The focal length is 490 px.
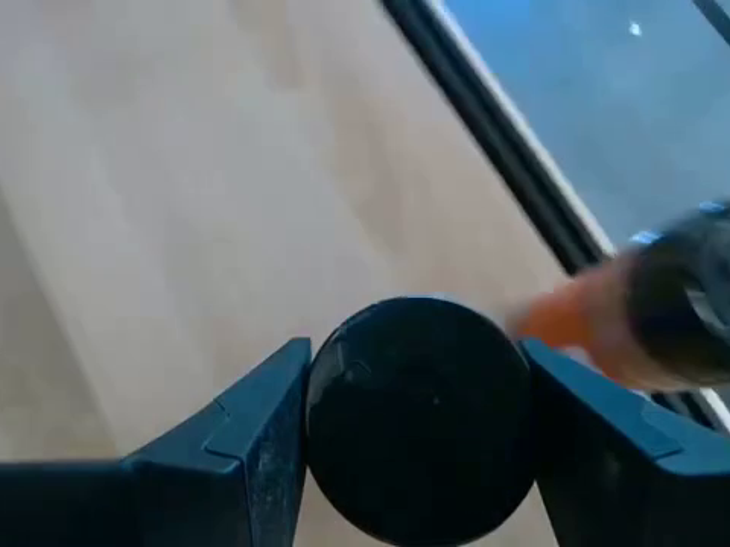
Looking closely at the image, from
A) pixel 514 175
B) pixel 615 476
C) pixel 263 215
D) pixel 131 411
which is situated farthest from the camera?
pixel 514 175

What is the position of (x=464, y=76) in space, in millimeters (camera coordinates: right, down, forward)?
(52, -103, 256)

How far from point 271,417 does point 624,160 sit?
1376 mm

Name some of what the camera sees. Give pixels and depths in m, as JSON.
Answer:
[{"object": "black lid", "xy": [422, 418], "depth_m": 0.080}]

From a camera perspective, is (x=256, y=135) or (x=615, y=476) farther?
(x=256, y=135)

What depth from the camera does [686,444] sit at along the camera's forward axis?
0.06 meters

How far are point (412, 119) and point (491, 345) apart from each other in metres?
0.17

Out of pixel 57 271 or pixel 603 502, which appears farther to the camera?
pixel 57 271

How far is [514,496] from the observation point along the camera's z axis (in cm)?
8.1

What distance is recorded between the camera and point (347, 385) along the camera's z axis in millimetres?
81

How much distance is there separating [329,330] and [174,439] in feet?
0.45

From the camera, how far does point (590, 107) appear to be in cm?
126.9

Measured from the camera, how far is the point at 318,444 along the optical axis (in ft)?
0.26

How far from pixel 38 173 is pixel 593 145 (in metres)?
1.29

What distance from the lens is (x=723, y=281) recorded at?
107 mm

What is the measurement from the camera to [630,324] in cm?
12.6

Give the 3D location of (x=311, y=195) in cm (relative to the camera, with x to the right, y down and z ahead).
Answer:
(-2.3, -3.4, 21.3)

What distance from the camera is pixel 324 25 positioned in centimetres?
23.8
